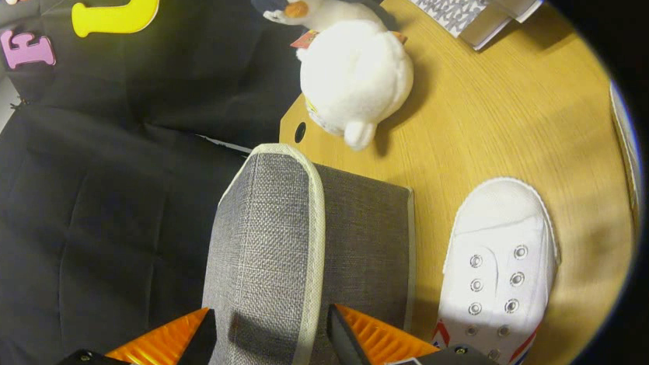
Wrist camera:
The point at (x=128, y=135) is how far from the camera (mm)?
That's 854 mm.
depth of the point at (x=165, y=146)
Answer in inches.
Around 35.9 in.
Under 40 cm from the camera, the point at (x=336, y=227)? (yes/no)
Yes
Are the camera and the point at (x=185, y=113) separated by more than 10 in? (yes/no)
Yes
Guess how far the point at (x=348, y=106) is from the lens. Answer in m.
About 0.257 m from the camera.
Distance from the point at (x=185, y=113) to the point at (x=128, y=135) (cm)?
Looks like 32.2 cm.
